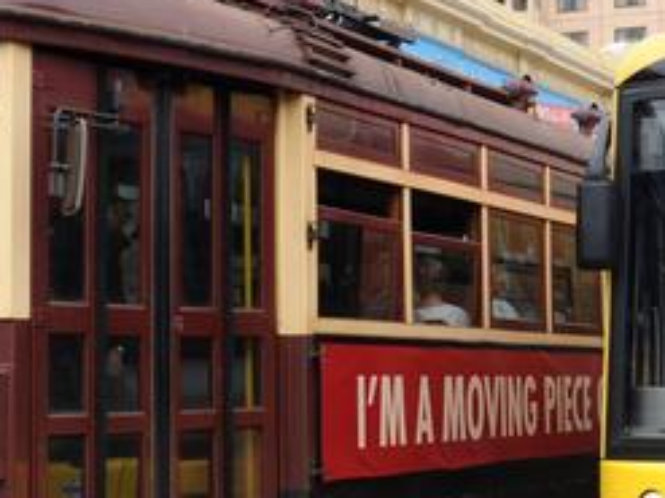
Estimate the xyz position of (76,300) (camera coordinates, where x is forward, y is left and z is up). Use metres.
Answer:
(6.40, 1.01, -0.20)

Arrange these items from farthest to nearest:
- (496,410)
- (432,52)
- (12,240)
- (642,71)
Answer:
1. (432,52)
2. (496,410)
3. (642,71)
4. (12,240)

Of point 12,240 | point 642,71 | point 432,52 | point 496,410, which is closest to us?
point 12,240

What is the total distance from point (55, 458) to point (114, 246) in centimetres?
93

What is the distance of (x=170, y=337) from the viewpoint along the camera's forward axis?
673cm

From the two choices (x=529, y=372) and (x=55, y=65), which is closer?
(x=55, y=65)

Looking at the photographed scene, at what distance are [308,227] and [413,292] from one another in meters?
1.11

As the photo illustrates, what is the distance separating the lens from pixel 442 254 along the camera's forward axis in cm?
872

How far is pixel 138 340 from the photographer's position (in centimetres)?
662

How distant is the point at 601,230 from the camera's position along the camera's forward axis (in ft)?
23.5

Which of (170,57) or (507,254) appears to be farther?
(507,254)

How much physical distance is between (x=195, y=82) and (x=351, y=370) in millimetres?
1603

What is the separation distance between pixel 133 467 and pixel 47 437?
49cm

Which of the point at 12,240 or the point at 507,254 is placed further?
the point at 507,254

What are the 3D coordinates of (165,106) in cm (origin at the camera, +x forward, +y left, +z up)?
(687, 71, 61)

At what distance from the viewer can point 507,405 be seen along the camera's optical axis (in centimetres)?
934

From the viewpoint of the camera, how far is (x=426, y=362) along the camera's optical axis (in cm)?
839

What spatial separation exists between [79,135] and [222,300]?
111 cm

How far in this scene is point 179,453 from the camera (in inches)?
264

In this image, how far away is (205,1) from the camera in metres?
7.29

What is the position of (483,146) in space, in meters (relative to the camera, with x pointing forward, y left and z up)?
(9.27, -0.88, 0.60)

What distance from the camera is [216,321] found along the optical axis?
23.0 ft

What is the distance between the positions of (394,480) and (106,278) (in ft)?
7.01
